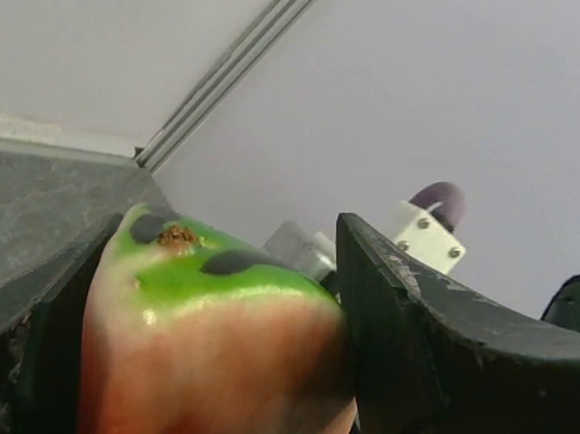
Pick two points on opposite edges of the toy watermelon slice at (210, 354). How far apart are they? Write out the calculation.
True size ≈ 5.4 cm
Edges: (83, 347), (349, 363)
Apparent size = sqrt((349 - 83)^2 + (363 - 347)^2) = 266 px
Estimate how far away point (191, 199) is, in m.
0.94
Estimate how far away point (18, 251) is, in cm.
59.6
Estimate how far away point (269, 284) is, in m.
0.10
